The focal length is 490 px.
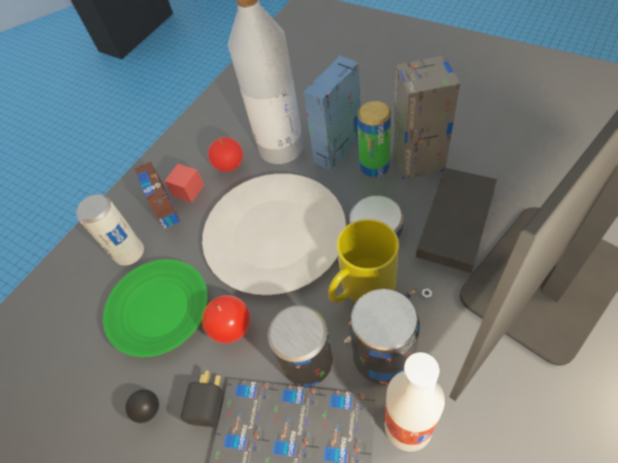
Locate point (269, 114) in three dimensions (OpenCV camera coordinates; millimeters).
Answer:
(-64, -193, 813)

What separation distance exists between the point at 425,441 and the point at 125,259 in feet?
1.749

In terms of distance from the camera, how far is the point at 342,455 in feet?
2.023

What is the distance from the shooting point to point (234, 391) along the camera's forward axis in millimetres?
677

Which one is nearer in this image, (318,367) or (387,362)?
(387,362)

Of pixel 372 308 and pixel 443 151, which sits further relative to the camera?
pixel 443 151

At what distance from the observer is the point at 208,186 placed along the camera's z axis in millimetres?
904

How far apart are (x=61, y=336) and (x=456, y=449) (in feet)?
1.967

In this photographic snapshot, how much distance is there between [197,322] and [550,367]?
497mm

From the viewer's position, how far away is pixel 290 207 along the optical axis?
2.791 ft

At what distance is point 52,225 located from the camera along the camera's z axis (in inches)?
78.74

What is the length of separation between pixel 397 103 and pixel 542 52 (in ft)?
1.404

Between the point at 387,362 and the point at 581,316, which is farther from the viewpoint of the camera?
the point at 581,316

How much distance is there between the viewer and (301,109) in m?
0.990

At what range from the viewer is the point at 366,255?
771 mm

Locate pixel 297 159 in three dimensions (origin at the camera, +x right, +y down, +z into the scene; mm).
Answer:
(-21, -134, 916)

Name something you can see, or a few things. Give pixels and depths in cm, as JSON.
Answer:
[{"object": "can", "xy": [301, 345], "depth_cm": 59.9}, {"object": "bottle", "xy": [413, 403], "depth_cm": 48.5}, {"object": "ball", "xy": [142, 406], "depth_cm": 65.0}]

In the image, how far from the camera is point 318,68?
1.055m
